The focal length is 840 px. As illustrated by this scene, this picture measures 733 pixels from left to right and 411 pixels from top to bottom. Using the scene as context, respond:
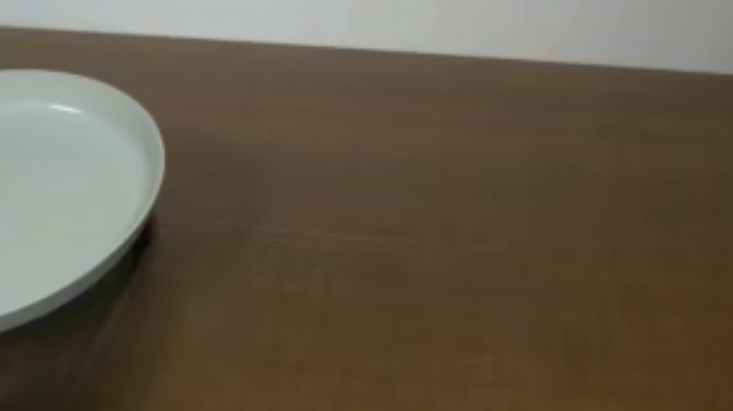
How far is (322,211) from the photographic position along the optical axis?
0.442 metres

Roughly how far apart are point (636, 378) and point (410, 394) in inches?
3.71

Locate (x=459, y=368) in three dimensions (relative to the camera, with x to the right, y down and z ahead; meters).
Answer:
(0.038, 0.066, 0.353)

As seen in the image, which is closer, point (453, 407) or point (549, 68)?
point (453, 407)

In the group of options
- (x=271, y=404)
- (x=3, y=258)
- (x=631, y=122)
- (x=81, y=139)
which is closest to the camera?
(x=271, y=404)

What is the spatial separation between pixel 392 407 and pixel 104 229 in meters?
0.165

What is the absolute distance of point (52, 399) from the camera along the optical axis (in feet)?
1.062

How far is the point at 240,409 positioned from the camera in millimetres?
328

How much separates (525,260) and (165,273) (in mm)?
174

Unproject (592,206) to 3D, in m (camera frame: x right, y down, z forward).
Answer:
(0.122, 0.000, 0.460)

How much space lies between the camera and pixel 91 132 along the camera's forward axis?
45.1 centimetres

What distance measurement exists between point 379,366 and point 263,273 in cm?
7.8

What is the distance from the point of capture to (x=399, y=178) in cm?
47.6

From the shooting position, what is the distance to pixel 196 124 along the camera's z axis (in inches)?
20.39

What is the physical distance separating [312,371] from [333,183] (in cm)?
14.4

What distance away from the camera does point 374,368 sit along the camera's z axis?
1.149ft

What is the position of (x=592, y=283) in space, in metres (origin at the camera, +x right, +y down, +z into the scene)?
(0.106, 0.036, 0.404)

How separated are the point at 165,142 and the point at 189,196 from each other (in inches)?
2.48

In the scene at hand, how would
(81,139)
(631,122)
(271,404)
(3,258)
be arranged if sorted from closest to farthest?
(271,404) < (3,258) < (81,139) < (631,122)

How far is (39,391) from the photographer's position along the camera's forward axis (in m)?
0.327

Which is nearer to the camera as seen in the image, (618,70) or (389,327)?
(389,327)

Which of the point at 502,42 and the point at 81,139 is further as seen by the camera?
the point at 502,42

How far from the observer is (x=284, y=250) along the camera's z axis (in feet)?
1.359
